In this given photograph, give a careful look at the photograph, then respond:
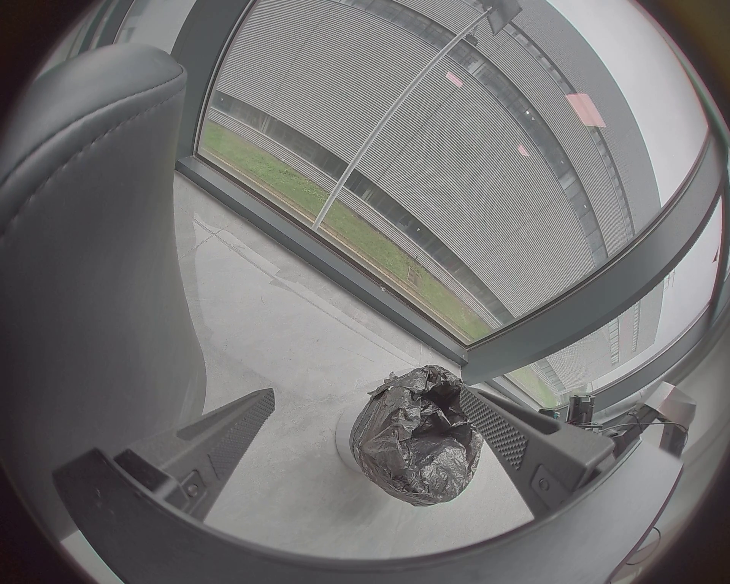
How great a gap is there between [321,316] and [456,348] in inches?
22.78

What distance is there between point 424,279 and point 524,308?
41.3 centimetres

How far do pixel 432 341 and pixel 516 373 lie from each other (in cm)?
65.6

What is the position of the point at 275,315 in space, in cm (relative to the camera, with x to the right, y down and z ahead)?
(-22.2, 5.6, 46.5)

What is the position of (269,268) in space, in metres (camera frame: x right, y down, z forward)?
(-0.270, -0.068, 0.523)

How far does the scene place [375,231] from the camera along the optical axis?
0.574 metres

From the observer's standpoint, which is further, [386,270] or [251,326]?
[386,270]

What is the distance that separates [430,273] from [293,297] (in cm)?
43.0

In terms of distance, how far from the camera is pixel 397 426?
23.2cm

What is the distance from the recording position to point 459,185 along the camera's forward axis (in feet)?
1.424

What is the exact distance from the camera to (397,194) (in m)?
0.489

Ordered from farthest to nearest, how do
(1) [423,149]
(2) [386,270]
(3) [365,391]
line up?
1. (2) [386,270]
2. (3) [365,391]
3. (1) [423,149]

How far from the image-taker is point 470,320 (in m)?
0.716

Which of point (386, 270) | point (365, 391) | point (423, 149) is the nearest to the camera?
point (423, 149)

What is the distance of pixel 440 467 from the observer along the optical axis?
9.99 inches

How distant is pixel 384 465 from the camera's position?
0.677 ft

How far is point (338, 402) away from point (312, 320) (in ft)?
0.723

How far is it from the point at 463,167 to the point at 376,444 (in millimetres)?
587

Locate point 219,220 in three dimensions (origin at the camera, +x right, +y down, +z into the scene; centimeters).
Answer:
(-44.1, -22.1, 49.7)

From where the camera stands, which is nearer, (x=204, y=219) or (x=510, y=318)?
(x=204, y=219)

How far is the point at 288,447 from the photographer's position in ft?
1.045

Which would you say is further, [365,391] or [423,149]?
[365,391]

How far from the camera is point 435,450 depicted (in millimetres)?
289
